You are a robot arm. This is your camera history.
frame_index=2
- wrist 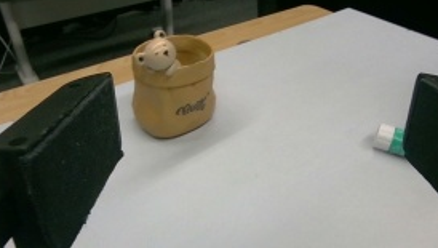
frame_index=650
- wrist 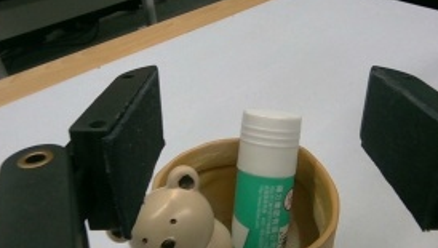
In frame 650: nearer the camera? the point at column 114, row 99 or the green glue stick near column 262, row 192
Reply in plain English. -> Between the point at column 114, row 99 and the green glue stick near column 262, row 192, the one more in the foreground is the point at column 114, row 99.
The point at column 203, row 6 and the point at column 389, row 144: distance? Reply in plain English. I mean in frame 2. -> Between the point at column 203, row 6 and the point at column 389, row 144, the distance is 220.8 cm.
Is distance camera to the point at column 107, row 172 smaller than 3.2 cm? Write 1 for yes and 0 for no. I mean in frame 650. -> 0
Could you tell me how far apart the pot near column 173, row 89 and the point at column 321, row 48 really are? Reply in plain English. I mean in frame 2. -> In the real scene, the pot near column 173, row 89 and the point at column 321, row 48 are separated by 29.8 cm, point to point.
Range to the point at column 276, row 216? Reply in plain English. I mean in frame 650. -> Along the camera's viewing axis, the point at column 276, row 216 is 14.5 cm out.
